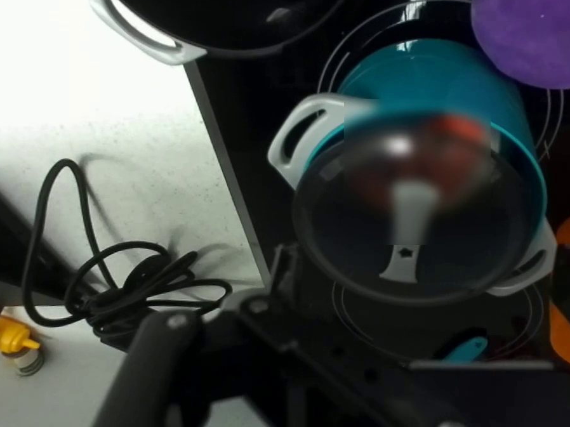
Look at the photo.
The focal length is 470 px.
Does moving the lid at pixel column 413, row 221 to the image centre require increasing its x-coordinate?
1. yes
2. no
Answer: 2
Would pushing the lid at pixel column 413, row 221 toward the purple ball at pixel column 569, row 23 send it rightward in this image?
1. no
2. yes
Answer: 2
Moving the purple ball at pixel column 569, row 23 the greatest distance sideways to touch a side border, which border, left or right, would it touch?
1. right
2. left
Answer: 2
